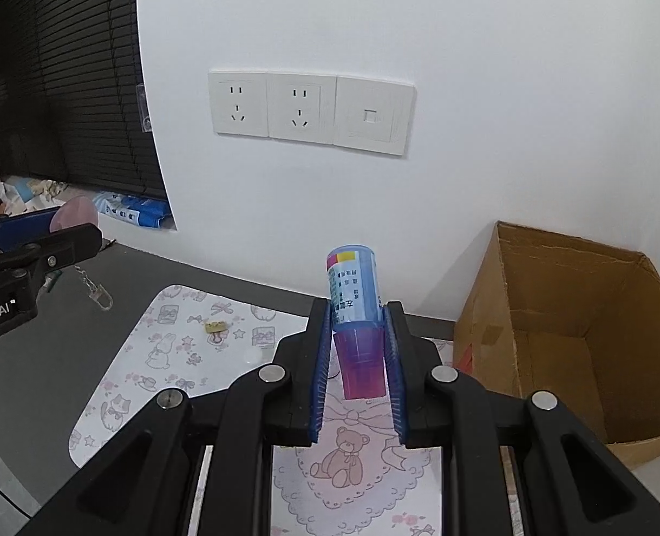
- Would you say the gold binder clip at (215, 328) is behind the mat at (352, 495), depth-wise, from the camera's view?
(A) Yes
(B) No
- A
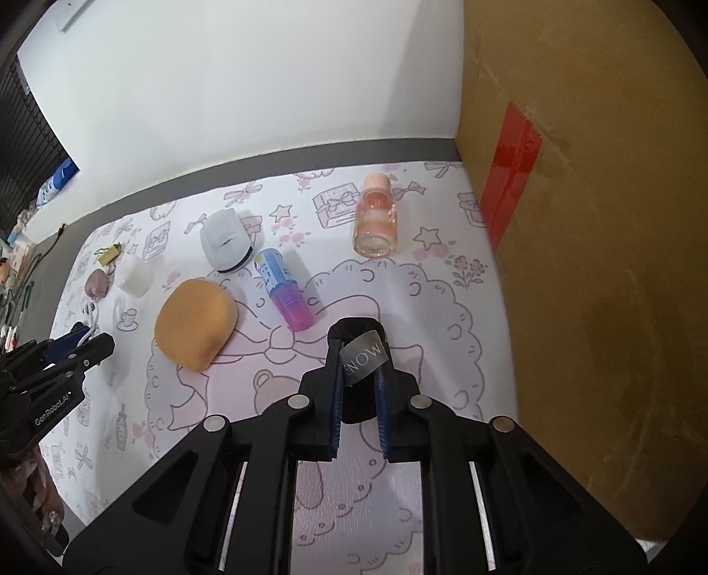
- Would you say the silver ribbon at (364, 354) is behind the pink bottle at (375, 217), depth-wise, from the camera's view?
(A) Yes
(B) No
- B
